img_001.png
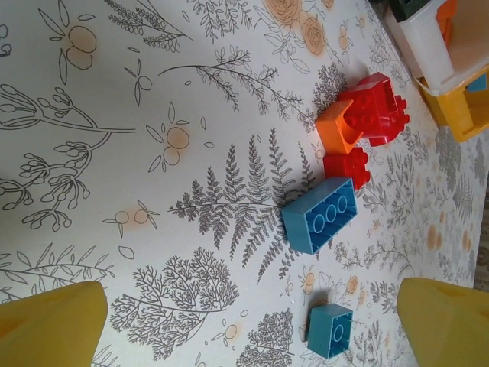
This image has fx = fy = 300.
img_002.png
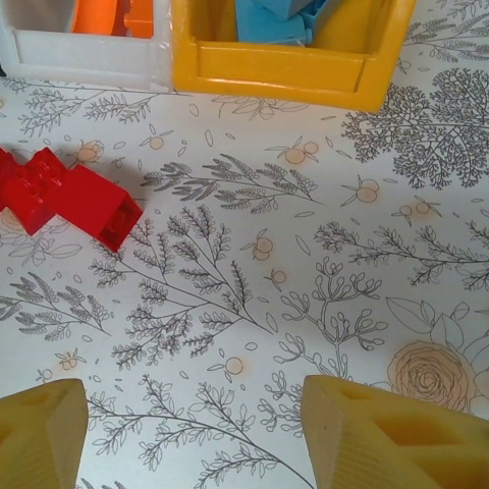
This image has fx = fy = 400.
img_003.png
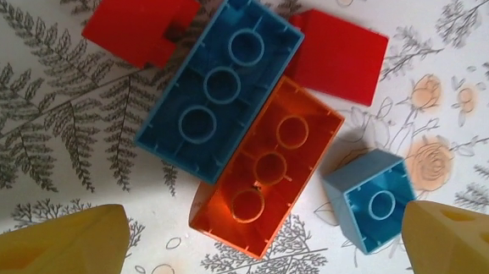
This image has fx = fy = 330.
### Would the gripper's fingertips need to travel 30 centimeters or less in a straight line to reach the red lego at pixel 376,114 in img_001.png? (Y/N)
Y.

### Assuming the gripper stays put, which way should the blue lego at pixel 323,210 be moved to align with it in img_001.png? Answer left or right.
Left.

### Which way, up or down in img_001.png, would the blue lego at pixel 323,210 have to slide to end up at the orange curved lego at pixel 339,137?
Up.

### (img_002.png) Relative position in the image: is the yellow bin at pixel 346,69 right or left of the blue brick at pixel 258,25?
Right.

